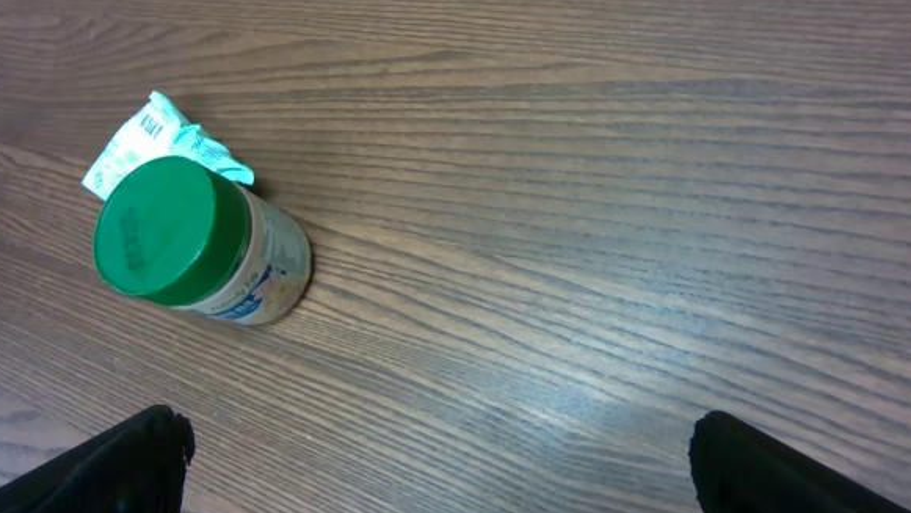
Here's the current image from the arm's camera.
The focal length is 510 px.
- What would you say the width of the jar is?
[A] 3.3cm
[B] 6.1cm
- B
